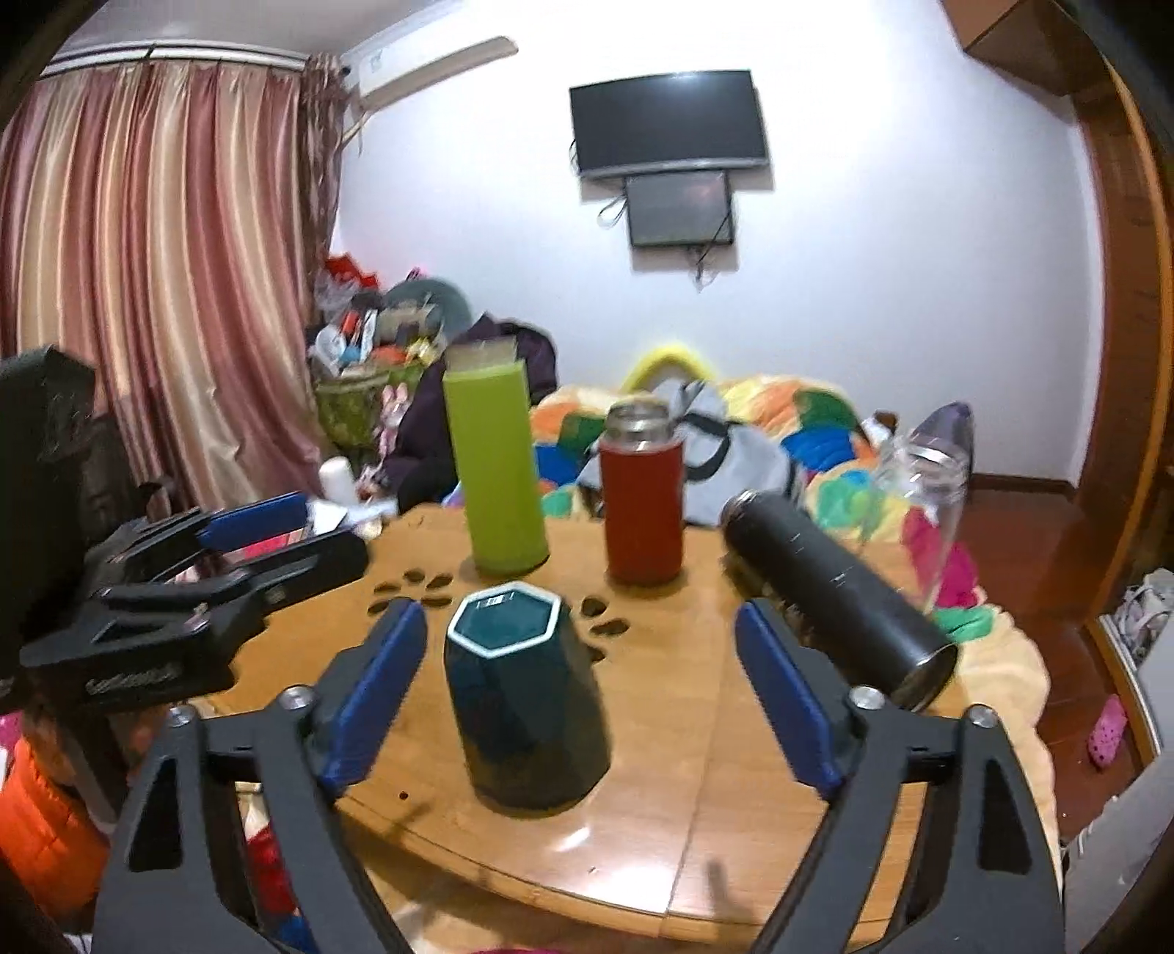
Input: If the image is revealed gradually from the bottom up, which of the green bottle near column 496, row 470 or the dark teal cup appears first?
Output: the dark teal cup
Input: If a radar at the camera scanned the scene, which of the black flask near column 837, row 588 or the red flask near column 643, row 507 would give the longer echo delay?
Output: the red flask
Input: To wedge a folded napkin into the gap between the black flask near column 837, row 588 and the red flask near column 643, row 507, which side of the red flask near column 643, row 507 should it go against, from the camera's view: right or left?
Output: right
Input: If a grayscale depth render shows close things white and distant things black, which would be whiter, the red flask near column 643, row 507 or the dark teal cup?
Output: the dark teal cup
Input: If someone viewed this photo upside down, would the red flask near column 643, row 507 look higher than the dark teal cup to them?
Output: no
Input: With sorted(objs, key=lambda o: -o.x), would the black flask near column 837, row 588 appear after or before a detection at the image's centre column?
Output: before
